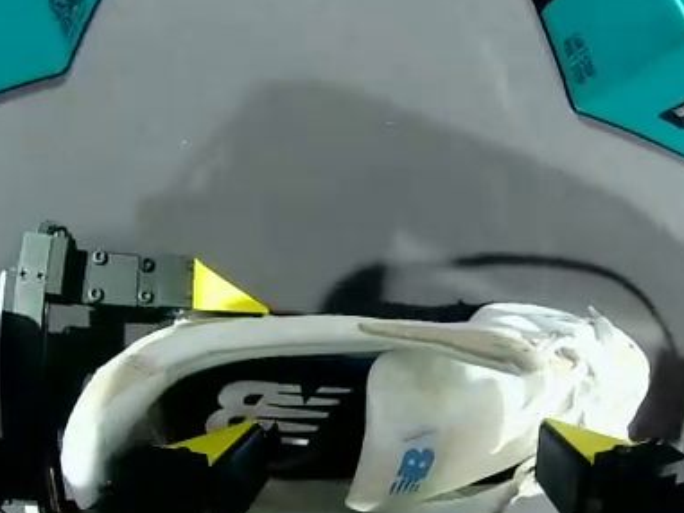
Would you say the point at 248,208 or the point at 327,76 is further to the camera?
the point at 327,76

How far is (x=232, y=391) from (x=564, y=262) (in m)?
0.227

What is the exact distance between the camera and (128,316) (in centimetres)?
15.6

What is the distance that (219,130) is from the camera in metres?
0.206

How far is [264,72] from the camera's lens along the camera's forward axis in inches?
8.61

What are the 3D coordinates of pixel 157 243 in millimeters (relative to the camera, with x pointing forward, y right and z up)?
(188, -100, 9)

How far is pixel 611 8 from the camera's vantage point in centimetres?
20.0

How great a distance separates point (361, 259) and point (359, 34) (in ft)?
0.530

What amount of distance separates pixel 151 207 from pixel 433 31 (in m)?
0.232

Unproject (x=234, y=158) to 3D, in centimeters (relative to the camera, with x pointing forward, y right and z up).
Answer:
(20.5, -6.2, 5.5)

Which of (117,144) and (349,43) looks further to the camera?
(349,43)

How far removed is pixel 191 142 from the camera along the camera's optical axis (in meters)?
0.202

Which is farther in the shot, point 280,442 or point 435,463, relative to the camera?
point 280,442

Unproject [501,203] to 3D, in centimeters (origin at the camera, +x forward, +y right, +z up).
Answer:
(23.3, 10.3, 3.6)

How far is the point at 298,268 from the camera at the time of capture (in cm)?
20.0

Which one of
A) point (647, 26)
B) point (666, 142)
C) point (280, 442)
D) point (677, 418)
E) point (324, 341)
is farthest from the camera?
point (666, 142)

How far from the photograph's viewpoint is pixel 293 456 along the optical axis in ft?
0.473

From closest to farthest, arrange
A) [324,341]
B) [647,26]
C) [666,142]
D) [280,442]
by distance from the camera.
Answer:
1. [324,341]
2. [280,442]
3. [647,26]
4. [666,142]

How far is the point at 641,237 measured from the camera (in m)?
0.260

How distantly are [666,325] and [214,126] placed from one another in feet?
1.303

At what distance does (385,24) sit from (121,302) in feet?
0.812

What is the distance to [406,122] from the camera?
0.230 m

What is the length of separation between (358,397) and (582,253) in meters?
0.203
